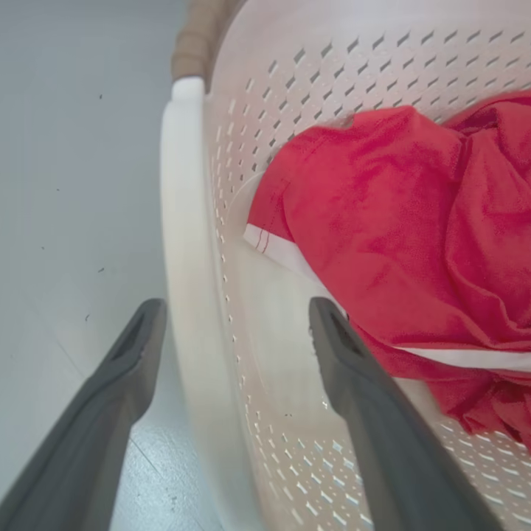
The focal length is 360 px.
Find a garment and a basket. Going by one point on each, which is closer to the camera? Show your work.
Garment: at (496, 237), depth ≈ 19.2 cm
Basket: at (293, 63), depth ≈ 15.2 cm
Depths: 15.2 < 19.2
Answer: basket
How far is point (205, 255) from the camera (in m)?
0.083
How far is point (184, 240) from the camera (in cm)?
8.3
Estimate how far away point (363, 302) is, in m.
0.211
